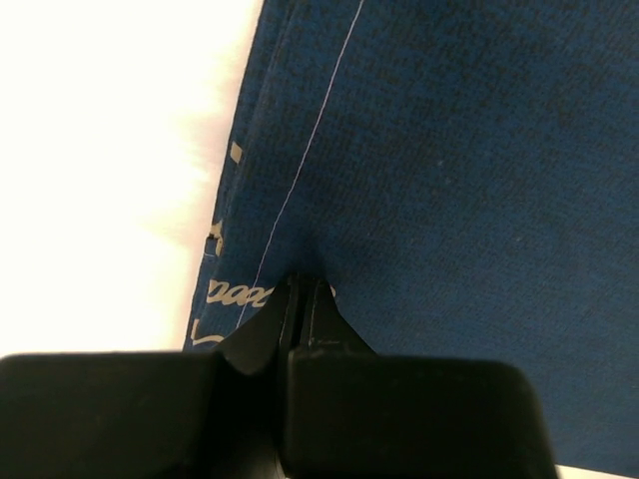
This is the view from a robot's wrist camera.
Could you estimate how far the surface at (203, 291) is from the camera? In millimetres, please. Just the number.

147

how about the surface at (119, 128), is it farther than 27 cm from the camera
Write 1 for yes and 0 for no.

0

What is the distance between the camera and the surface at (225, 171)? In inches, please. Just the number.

5

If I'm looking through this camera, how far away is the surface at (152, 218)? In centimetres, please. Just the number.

13

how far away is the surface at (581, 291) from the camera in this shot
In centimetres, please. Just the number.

16

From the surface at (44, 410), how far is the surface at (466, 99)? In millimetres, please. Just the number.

118

